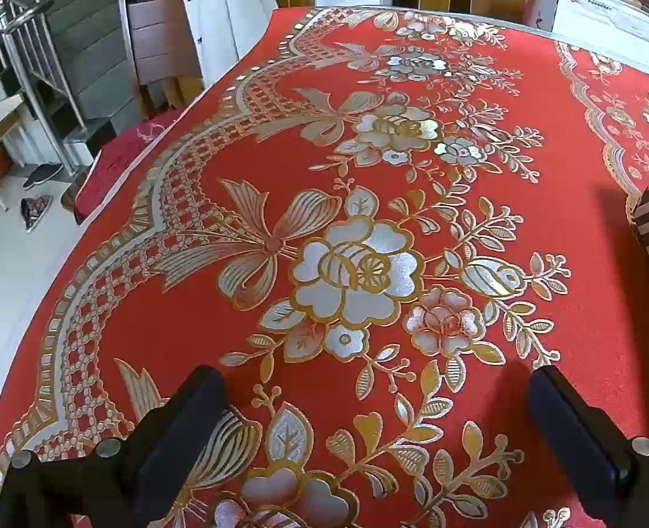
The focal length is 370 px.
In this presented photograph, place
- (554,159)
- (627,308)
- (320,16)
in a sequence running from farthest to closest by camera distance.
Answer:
(320,16), (554,159), (627,308)

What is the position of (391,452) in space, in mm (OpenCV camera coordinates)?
(19, 57, 100)

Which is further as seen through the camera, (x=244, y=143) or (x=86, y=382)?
(x=244, y=143)

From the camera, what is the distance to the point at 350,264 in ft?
0.471

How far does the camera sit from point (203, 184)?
0.185 metres

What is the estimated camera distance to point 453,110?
0.207 meters

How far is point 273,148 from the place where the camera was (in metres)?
0.197

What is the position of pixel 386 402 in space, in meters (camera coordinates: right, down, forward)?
(0.019, 0.044, 0.110)

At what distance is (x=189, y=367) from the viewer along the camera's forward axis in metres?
0.124

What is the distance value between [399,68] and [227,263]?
20.5 centimetres

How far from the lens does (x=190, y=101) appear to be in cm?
103.0

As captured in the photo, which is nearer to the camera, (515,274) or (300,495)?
(300,495)

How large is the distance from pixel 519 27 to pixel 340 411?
479 mm

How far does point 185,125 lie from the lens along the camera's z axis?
0.758 feet

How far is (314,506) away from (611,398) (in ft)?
0.357

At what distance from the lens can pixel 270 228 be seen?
16.0 centimetres

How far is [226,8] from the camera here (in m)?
0.663

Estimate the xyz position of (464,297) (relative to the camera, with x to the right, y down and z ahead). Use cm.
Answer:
(5.2, 1.2, 12.9)

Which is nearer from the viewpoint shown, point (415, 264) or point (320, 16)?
point (415, 264)

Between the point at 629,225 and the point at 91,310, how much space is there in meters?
0.269

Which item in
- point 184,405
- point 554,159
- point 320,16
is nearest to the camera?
point 184,405

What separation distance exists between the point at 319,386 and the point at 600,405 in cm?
10.0

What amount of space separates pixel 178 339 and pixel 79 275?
79 millimetres
